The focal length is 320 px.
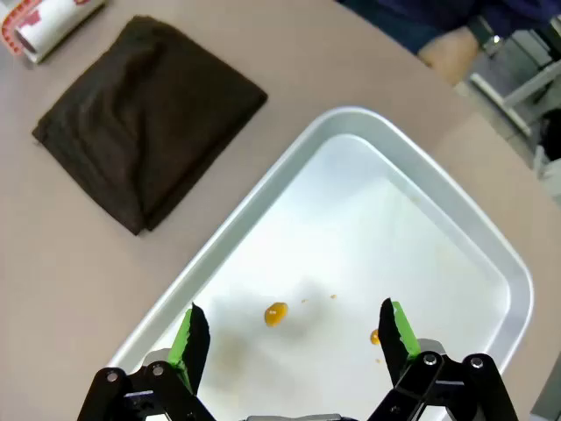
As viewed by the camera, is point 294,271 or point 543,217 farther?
point 543,217

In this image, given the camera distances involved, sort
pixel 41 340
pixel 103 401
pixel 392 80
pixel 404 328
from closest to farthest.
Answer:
pixel 103 401 < pixel 404 328 < pixel 41 340 < pixel 392 80

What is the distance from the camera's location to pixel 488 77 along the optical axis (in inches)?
48.26

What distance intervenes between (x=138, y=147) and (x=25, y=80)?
18.9 centimetres

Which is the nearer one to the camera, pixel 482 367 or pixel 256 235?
pixel 482 367

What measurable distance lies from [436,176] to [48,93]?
0.390m

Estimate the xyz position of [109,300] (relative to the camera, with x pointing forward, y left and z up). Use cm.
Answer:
(22.8, 13.7, -6.8)

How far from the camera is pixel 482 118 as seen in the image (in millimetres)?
311

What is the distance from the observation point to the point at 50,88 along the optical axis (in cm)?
25.0

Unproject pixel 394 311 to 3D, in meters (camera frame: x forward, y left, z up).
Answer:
(0.116, -0.045, -0.037)

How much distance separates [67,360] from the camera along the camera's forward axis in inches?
8.37

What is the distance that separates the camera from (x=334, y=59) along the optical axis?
29.4cm

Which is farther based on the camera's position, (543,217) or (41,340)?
(543,217)

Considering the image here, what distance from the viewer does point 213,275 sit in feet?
0.782

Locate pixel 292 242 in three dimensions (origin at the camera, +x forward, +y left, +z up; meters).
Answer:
(0.254, -0.010, -0.021)

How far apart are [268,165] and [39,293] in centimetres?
23.4

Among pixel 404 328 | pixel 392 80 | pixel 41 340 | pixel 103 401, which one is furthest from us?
pixel 392 80

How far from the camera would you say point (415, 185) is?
27.9cm

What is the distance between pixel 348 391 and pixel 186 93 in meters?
0.289

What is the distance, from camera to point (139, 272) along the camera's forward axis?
23.6 centimetres

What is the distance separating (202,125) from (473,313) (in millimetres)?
307

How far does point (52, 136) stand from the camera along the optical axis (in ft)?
0.769

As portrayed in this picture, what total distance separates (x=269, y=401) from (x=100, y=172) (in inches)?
9.11
